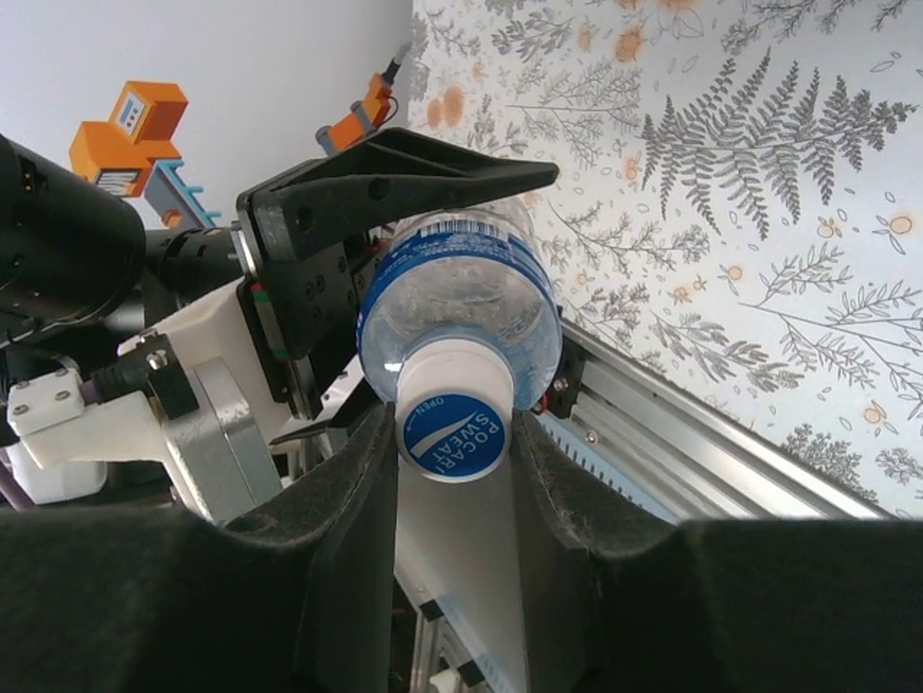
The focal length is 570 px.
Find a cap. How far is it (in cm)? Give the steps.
Pixel: (453, 383)
Opposite edges: (455, 340), (455, 481)
Span in the image = 481 - 340 = 141 px
Actual span ≈ 3.5 cm
Distance = focal length · actual span / span in the image = 570 · 3.5 / 141 = 14.1 cm
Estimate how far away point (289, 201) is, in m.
0.175
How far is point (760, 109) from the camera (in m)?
0.315
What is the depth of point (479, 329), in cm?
16.0
